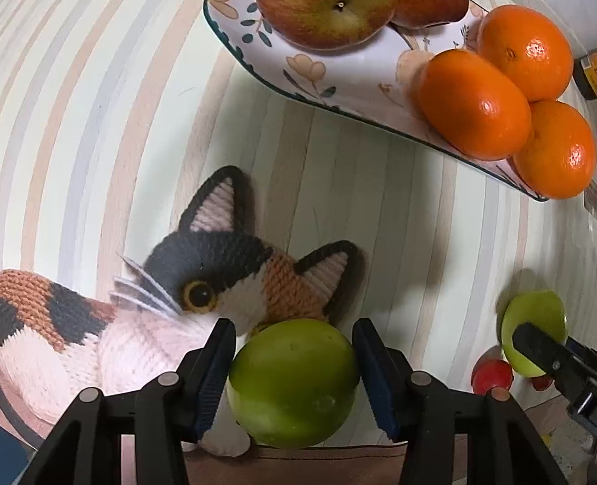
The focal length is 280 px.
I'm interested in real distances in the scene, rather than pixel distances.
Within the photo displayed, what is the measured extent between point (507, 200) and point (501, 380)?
0.126 meters

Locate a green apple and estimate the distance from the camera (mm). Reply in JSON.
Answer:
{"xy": [294, 383], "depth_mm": 86}

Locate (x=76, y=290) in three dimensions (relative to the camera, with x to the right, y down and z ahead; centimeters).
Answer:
(-12.0, 2.5, 11.5)

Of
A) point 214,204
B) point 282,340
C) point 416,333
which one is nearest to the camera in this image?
point 282,340

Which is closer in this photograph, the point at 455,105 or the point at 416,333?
the point at 455,105

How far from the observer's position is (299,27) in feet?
0.313

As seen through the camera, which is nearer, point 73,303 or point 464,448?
point 73,303

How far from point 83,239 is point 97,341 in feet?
0.183

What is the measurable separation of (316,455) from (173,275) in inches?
5.51

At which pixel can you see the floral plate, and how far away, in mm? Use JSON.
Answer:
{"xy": [318, 72], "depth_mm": 126}

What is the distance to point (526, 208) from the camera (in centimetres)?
16.7

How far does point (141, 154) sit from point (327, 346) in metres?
0.124

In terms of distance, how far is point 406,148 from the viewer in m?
0.145

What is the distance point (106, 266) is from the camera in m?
0.119

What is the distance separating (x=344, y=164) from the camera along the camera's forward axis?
0.139 meters

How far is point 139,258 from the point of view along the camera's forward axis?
12.2 cm

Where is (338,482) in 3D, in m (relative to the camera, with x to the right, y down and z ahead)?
(0.030, 0.170, 0.145)

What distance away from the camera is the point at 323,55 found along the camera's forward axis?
0.128 m

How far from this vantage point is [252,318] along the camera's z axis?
133mm
